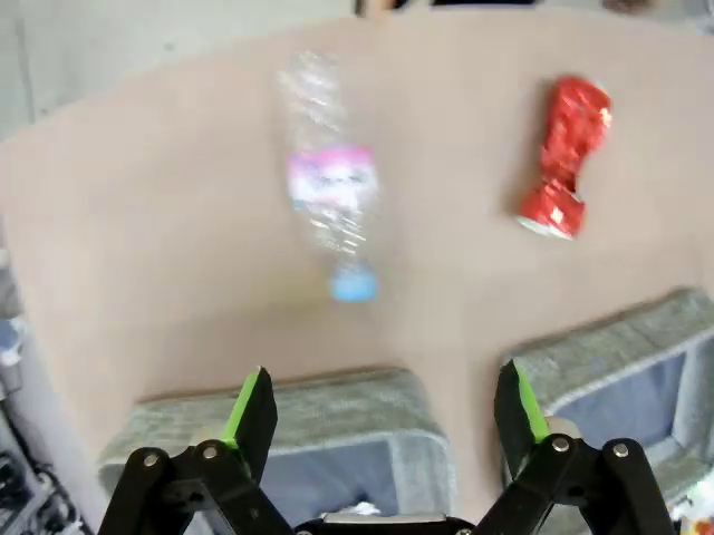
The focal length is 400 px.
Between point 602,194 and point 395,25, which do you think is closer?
point 395,25

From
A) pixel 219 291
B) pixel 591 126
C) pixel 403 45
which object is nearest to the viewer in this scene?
pixel 591 126

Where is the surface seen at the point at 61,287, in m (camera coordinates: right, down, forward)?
(-0.274, 0.013, 0.300)

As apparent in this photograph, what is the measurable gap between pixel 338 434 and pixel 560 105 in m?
0.285

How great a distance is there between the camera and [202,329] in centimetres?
31.7

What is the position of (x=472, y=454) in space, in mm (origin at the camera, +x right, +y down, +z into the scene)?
(109, 176, 358)

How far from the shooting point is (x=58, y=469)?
1.322 m

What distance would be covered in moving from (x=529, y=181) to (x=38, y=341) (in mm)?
483

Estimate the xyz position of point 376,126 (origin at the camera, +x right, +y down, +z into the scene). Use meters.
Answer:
(0.012, -0.110, 0.291)

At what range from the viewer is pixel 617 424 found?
14.24 inches

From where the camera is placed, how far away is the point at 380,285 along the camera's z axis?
31.9 centimetres

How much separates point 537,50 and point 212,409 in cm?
40.5

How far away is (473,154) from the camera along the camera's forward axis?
30.1 cm

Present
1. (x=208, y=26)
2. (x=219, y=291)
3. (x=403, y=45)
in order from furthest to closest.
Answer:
(x=208, y=26) → (x=219, y=291) → (x=403, y=45)

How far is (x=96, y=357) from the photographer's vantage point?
0.317m

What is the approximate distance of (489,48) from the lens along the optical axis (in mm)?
282

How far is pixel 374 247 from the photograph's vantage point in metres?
0.312

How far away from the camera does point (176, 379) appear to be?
0.325m

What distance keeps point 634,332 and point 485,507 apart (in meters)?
0.240

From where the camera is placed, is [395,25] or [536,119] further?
[536,119]

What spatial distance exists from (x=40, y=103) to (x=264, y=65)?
141.8cm

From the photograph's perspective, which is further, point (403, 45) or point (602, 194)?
point (602, 194)

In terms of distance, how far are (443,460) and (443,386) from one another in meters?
0.087
